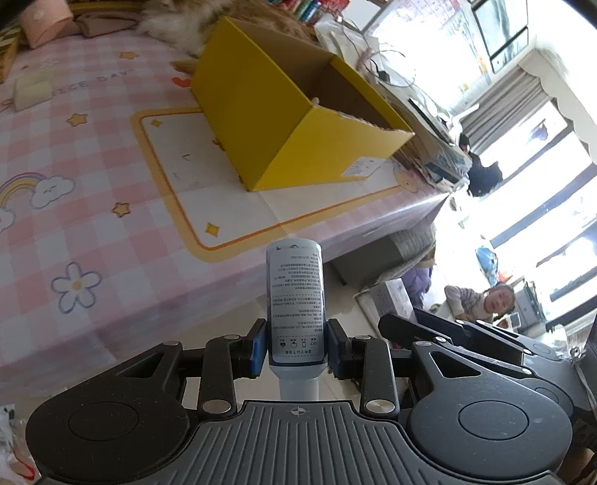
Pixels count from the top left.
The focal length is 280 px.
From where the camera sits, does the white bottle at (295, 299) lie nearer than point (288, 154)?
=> yes
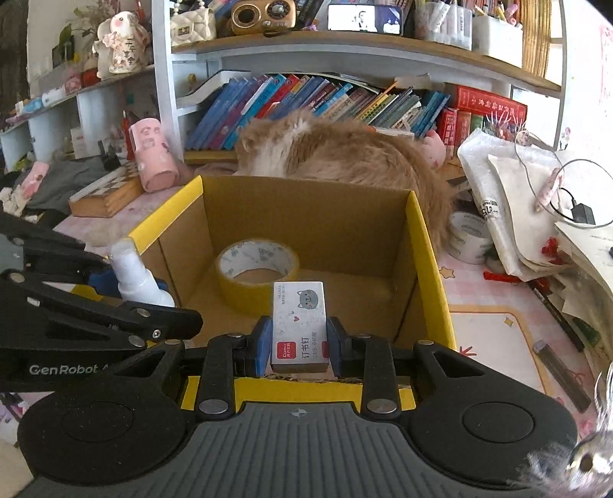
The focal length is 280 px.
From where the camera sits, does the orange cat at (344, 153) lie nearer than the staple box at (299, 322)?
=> no
